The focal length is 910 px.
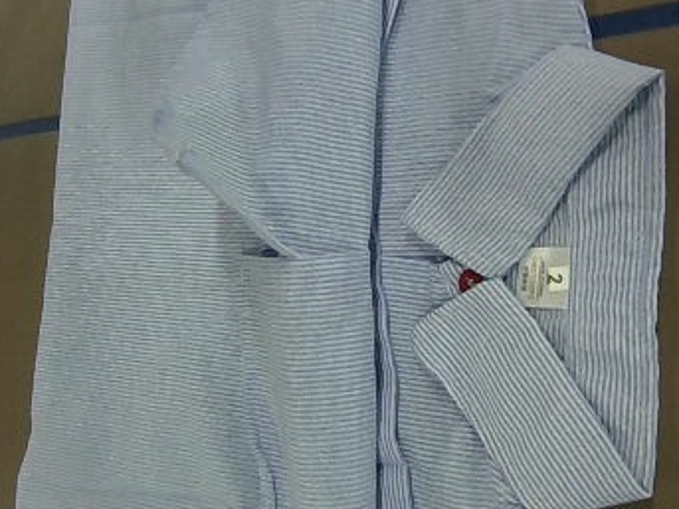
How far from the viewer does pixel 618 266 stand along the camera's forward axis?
1.188ft

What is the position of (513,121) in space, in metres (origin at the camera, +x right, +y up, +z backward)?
(0.074, 0.057, -0.393)

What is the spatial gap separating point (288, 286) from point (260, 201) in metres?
0.043

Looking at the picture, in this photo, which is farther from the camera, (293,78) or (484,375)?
(293,78)

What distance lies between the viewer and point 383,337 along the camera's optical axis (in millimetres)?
427

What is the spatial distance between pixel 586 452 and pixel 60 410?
13.05 inches

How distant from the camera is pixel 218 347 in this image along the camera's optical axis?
489mm

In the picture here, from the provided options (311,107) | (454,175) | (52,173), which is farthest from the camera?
(52,173)

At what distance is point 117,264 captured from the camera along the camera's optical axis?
0.535 meters

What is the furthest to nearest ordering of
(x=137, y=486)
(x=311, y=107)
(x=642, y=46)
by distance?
(x=137, y=486) > (x=311, y=107) > (x=642, y=46)

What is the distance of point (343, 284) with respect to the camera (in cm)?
43.5

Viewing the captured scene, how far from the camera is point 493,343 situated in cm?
38.9

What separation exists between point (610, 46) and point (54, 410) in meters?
0.383

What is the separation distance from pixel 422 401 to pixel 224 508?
133 mm

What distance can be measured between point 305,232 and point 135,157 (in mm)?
157

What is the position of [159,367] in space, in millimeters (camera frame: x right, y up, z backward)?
(-101, -63, -510)

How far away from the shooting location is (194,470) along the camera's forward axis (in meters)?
0.487

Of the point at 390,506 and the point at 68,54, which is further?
the point at 68,54

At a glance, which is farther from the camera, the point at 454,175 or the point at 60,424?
the point at 60,424

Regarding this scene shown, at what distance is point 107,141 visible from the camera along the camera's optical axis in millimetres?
559

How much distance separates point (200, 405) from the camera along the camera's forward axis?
1.605 ft

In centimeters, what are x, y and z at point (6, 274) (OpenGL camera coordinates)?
(-22.4, -1.3, -61.6)

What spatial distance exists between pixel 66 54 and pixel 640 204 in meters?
0.383
